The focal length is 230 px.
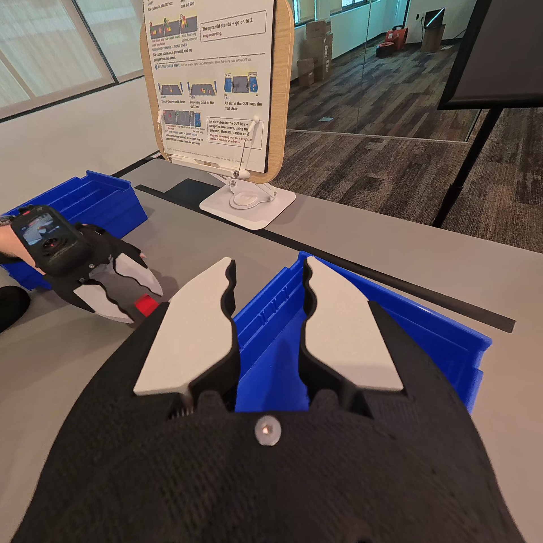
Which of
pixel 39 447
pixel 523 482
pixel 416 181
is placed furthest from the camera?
pixel 416 181

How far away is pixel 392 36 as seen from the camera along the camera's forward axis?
15.646 ft

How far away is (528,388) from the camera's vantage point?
25.9 cm

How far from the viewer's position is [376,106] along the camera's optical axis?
9.804 feet

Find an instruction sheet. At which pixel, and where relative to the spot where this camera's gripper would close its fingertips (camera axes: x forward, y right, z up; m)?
(217, 88), offset (0.229, -0.087, 0.295)

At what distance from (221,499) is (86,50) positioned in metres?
3.549

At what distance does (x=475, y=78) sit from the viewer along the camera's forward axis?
50.5 cm

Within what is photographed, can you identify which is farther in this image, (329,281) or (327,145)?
(327,145)

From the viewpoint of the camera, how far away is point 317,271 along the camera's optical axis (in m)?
0.113

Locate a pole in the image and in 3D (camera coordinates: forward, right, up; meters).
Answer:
(467, 164), at (0.643, 0.554, 0.302)

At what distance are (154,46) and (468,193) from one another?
1958 millimetres

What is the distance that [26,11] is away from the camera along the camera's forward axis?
1862 mm

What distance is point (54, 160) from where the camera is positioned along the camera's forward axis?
2.245m

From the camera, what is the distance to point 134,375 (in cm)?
6.6

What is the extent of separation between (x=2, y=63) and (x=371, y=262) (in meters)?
3.250

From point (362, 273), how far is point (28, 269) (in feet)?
2.059

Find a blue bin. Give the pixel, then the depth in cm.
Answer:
(411, 317), 25.2 cm

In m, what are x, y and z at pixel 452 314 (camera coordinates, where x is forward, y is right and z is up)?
(0.327, 0.259, -0.062)

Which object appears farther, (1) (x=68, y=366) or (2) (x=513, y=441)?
(1) (x=68, y=366)

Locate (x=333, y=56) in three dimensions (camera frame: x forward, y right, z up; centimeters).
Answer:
(484.0, 130.7, 457.6)

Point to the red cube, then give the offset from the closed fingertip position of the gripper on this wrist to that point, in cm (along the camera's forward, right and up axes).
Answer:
(146, 305), offset (23.4, -20.7, -6.2)
